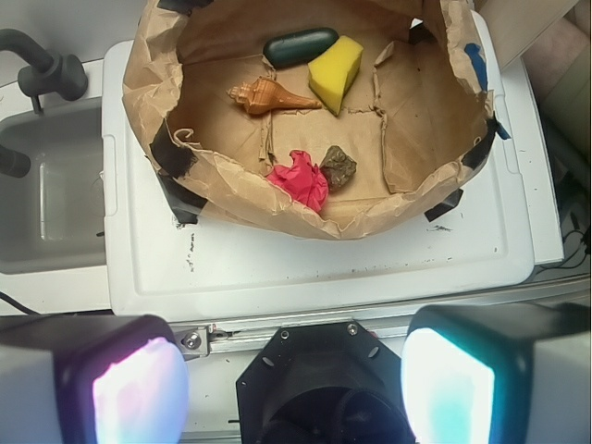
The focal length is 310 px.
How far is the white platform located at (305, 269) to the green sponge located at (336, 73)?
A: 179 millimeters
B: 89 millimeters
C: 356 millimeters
A
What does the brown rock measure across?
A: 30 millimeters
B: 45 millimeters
A
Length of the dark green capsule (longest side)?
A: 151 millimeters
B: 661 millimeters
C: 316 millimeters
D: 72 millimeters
D
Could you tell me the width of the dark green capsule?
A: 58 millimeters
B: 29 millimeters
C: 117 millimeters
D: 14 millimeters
B
